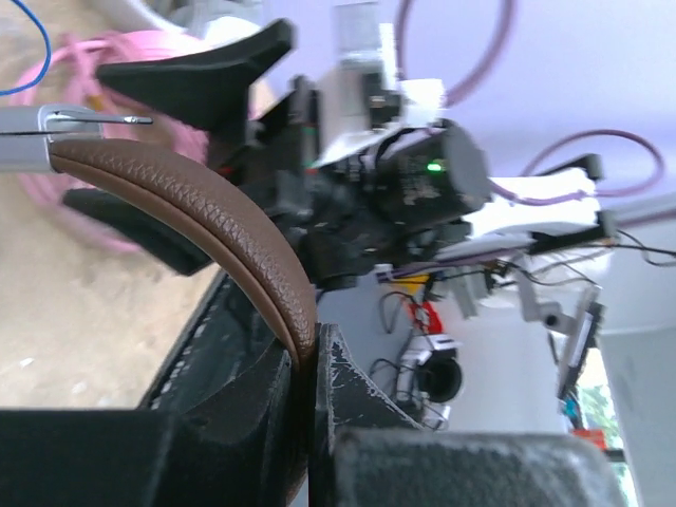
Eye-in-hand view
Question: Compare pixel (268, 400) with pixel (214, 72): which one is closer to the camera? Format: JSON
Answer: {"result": "pixel (268, 400)"}

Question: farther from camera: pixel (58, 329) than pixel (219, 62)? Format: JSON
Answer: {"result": true}

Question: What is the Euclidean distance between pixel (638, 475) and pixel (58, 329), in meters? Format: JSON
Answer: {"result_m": 3.214}

